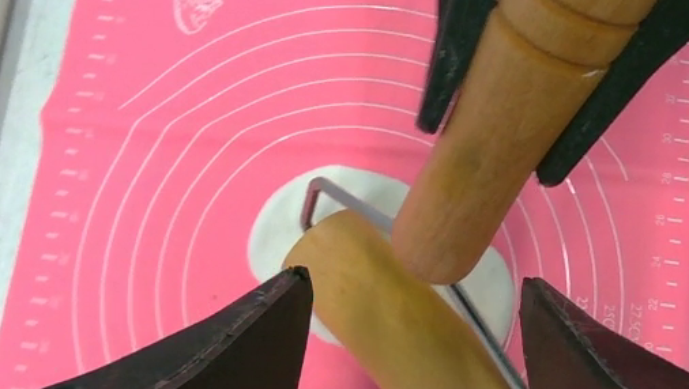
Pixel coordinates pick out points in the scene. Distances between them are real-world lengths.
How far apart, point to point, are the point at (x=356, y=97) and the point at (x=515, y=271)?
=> That's roughly 0.108 metres.
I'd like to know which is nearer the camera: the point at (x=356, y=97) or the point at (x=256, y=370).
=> The point at (x=256, y=370) is nearer the lens.
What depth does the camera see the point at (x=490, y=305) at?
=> I'd estimate 0.249 metres.
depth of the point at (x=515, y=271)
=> It's roughly 0.251 metres from the lens.
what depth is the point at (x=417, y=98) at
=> 0.273 metres, roughly.
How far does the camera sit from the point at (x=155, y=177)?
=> It's 0.281 metres away.
